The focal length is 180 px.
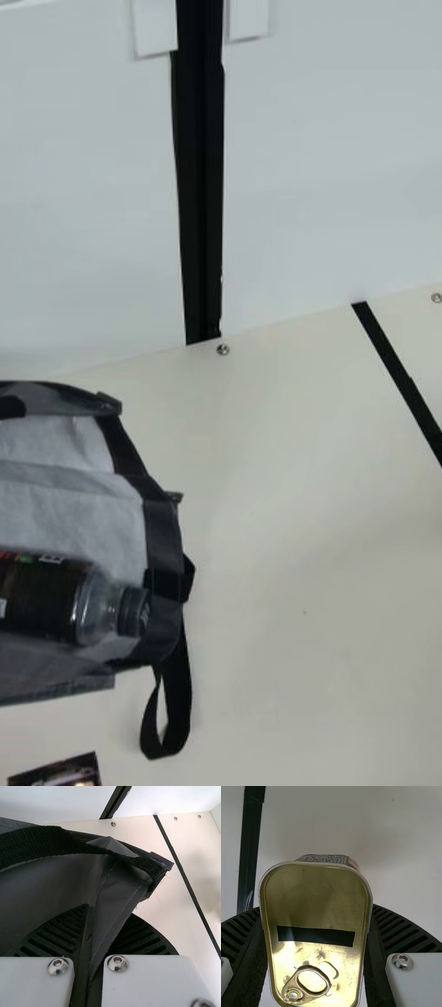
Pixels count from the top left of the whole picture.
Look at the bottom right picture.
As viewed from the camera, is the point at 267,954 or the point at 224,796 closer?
the point at 267,954

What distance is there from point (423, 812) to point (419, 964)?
15.0cm

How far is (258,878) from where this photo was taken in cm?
18.8

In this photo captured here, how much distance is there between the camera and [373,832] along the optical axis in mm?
169

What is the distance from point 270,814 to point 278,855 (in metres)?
0.039

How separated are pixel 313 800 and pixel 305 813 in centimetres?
1.4

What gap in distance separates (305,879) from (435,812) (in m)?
0.146

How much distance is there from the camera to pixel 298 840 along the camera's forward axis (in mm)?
175

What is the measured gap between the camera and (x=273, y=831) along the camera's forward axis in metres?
0.174

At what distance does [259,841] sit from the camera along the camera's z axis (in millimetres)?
178

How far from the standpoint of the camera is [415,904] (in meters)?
0.184

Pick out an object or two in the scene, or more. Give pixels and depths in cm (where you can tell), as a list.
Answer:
- pull ring [306,985]
- black strip [316,936]: 9.5 cm

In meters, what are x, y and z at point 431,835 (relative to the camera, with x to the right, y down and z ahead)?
(0.092, -0.056, 0.166)

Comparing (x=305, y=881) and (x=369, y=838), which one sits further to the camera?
(x=369, y=838)

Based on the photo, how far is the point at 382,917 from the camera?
3.96 inches

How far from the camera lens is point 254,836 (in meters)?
0.177

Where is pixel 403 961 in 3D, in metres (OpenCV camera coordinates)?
(0.025, 0.023, 0.064)

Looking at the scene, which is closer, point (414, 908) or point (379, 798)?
point (379, 798)
